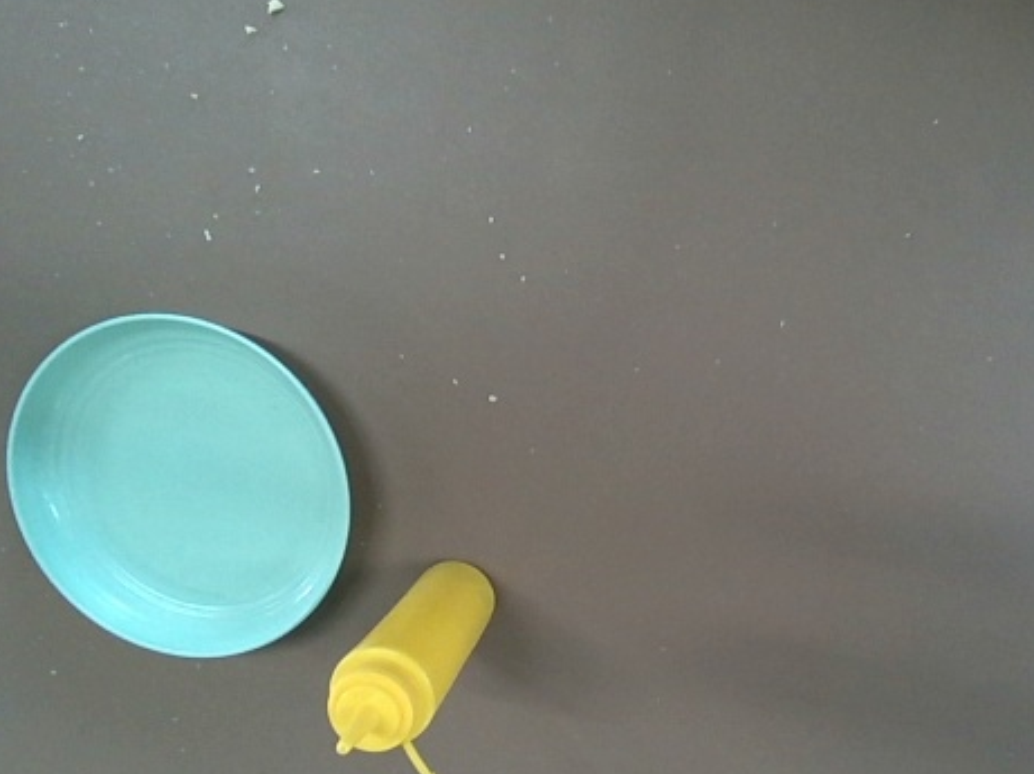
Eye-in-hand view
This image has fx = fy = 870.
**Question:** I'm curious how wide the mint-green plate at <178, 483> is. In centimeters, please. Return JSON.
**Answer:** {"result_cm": 19.6}

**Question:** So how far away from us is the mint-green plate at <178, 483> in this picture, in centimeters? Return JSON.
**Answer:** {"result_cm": 50.4}

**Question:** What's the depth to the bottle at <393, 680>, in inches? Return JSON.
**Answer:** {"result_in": 14.6}

